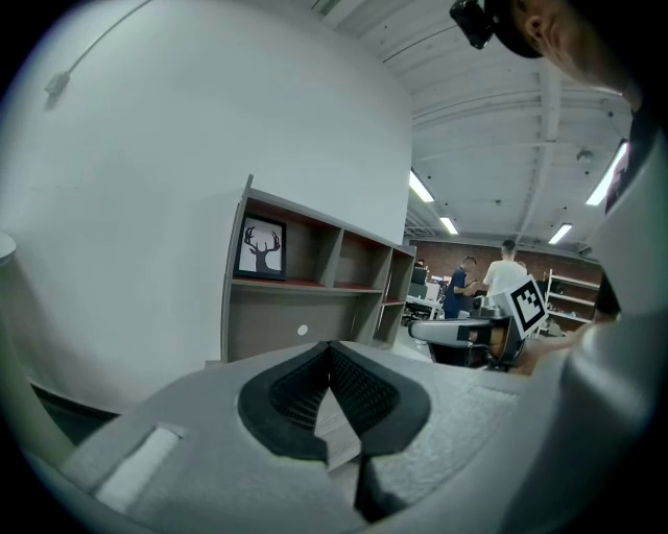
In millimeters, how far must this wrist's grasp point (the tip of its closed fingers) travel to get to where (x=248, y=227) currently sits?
448

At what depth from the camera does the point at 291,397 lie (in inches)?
2.56

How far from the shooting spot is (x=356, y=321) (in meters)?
0.812

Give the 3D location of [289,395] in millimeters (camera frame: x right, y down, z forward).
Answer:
(-22, 66, 64)

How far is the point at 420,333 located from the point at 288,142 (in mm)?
693

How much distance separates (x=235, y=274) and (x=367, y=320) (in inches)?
24.76

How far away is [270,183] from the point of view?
487mm

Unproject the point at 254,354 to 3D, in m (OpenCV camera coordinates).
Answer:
(-0.303, 0.340, 0.518)

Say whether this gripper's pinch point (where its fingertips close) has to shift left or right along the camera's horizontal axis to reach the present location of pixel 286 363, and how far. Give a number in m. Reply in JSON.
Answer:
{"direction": "left", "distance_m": 0.034}

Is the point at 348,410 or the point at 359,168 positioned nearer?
the point at 348,410

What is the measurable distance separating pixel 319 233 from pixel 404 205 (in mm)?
735

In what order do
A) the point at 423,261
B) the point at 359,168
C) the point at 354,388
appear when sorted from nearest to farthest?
1. the point at 354,388
2. the point at 359,168
3. the point at 423,261

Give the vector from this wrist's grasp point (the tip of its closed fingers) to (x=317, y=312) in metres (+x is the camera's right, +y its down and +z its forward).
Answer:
(-0.078, 0.156, 0.568)

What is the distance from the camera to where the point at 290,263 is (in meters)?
0.564

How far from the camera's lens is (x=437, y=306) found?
2326 mm

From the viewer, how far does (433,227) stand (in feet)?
14.371

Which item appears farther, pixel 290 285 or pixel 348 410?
pixel 290 285

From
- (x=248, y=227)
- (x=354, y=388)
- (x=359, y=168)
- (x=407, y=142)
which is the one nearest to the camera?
(x=354, y=388)

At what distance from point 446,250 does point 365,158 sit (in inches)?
210.06

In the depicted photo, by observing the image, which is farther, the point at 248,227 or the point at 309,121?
the point at 309,121

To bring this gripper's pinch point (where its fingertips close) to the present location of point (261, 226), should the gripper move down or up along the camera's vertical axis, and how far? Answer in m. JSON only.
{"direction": "up", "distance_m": 0.174}

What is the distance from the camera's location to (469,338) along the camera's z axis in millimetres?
146

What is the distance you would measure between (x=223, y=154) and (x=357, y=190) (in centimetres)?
58.0

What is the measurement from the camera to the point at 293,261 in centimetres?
57.0

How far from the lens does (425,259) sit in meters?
5.033

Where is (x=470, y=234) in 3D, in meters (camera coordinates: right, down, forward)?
(4.478, -1.023, 4.173)

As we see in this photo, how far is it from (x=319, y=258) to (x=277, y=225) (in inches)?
7.84
